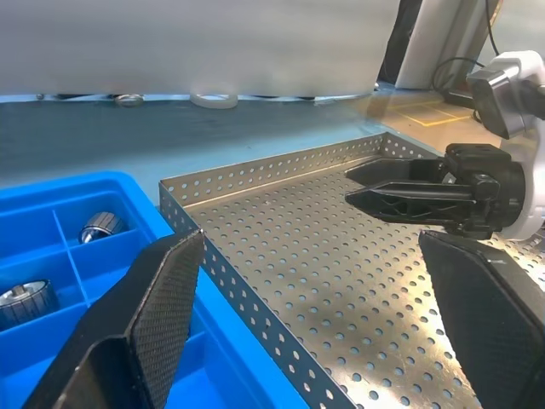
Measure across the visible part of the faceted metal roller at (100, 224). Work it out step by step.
Physical size ≈ 3.3 cm
Endpoints: (80, 231), (120, 219)
Apparent size = √((120 - 80)² + (231 - 219)²) = 42 px
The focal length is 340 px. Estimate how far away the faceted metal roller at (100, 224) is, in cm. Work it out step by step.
Depth = focal length × physical size / apparent size = 340 × 3.3 / 42 = 26.7 cm
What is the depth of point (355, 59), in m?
0.810
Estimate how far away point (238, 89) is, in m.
0.703
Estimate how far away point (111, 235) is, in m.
0.280
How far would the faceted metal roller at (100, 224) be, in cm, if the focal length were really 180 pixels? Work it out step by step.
Depth = focal length × physical size / apparent size = 180 × 3.3 / 42 = 14.1 cm
